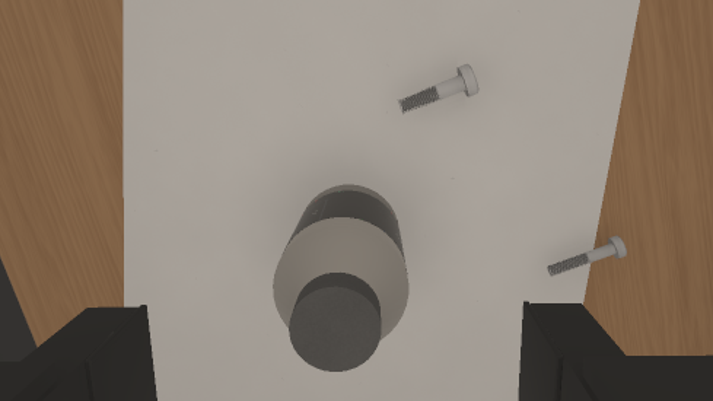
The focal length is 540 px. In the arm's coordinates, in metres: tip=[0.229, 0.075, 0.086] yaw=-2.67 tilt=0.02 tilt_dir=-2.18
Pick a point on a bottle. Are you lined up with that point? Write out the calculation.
Bottle: at (341, 277)
Where the gripper would land: (351, 236)
Offset right in the image ≈ -0.002 m
Offset up in the image ≈ -0.009 m
Image right, in the arm's axes = (cos(yaw), sin(yaw)) = (cos(-2.67), sin(-2.67)) = (-0.891, -0.454)
Image up, in the arm's axes = (-sin(yaw), cos(yaw)) = (0.454, -0.891)
Move = offset right * image right + offset up * image up = -0.002 * (-0.891, -0.454) + (-0.009) * (0.454, -0.891) = (-0.002, 0.009) m
Goal = tip + move = (0.229, 0.075) + (-0.002, 0.009) = (0.227, 0.084) m
Distance to move = sqrt((-0.002)^2 + 0.009^2) = 0.009 m
Lined up (within 0.02 m)? 0.009 < 0.02, so yes
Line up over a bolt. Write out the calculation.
Bolt: at (443, 89)
Where the gripper would land: (351, 236)
Offset right in the image ≈ 0.042 m
Offset up in the image ≈ 0.050 m
Image right, in the arm's axes = (cos(yaw), sin(yaw)) = (cos(-2.67), sin(-2.67)) = (-0.891, -0.454)
Image up, in the arm's axes = (-sin(yaw), cos(yaw)) = (0.454, -0.891)
Move = offset right * image right + offset up * image up = 0.042 * (-0.891, -0.454) + 0.050 * (0.454, -0.891) = (-0.015, -0.064) m
Goal = tip + move = (0.229, 0.075) + (-0.015, -0.064) = (0.214, 0.011) m
Distance to move = sqrt((-0.015)^2 + (-0.064)^2) = 0.066 m
Lined up before moving (within 0.02 m)? 0.066 >= 0.02, so no
